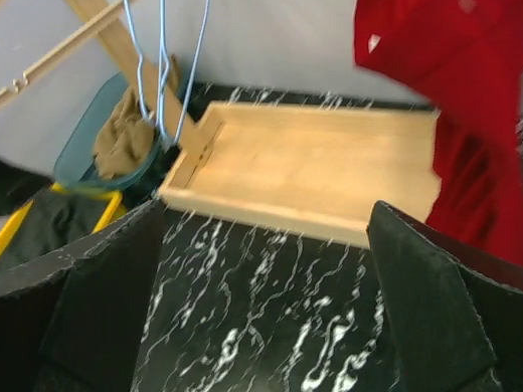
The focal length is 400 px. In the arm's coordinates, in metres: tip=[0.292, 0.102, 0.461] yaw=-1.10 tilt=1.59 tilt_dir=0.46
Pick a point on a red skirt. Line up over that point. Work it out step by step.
Red skirt: at (450, 30)
Where the gripper would land: below the image
Gap right in the image ≈ 0.111 m
Gap up in the image ≈ 0.140 m
Image right, in the arm's axes = (cos(yaw), sin(yaw)) = (cos(-1.10), sin(-1.10)) = (0.454, -0.891)
Image up, in the arm's axes = (-sin(yaw), cos(yaw)) = (0.891, 0.454)
Move = gap right · image right + gap up · image up = 0.111 · (0.454, -0.891) + 0.140 · (0.891, 0.454) = (0.175, -0.035) m
New position = tip + move = (0.292, 0.102) + (0.175, -0.035) = (0.467, 0.067) m
Length of the move = √(0.175² + (-0.035)²) = 0.178 m
Lined up before the move (within 0.02 m)? 0.178 ≥ 0.02, so no
